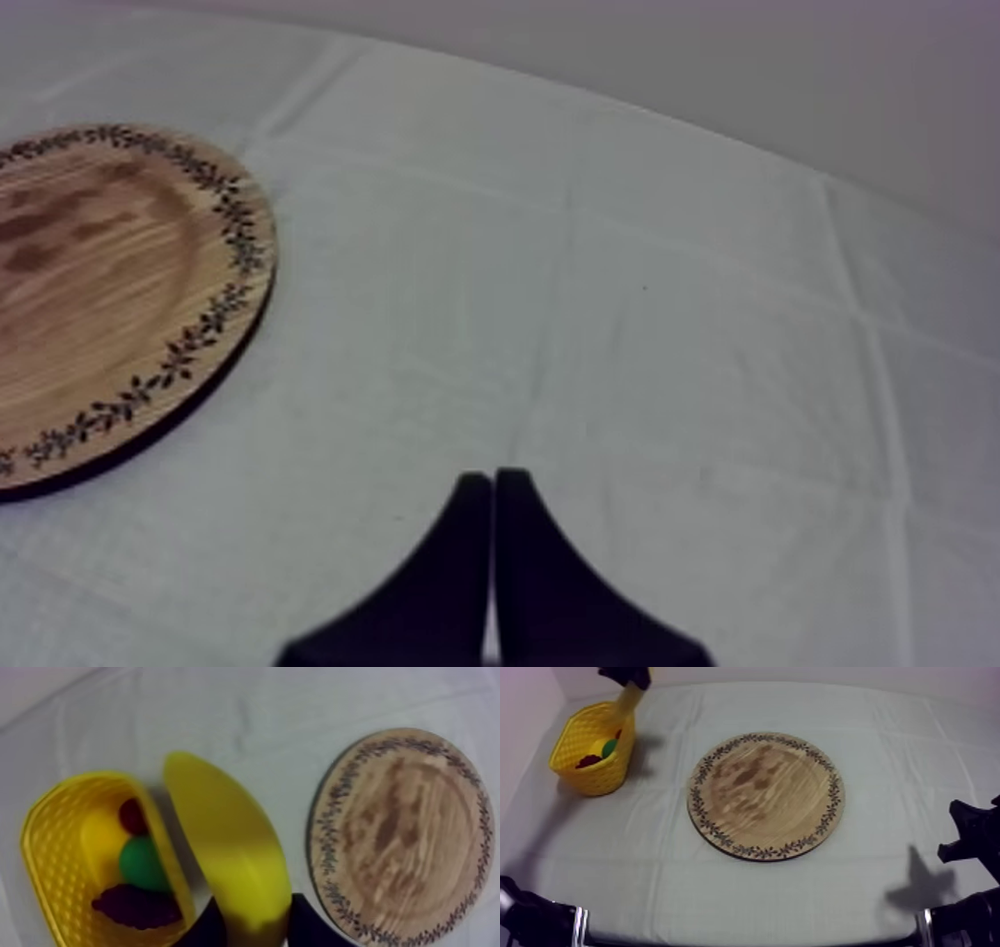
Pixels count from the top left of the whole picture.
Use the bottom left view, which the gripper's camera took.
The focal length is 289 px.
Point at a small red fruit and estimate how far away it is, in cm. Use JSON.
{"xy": [132, 815], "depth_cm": 33.3}
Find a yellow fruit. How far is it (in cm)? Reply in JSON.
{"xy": [100, 838], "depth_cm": 35.8}
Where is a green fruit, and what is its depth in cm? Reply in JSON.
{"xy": [142, 862], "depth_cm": 32.1}
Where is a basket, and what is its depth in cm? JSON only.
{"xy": [42, 820], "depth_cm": 28.2}
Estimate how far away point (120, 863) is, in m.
0.330
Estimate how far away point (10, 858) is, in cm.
38.0
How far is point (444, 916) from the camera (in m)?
0.336
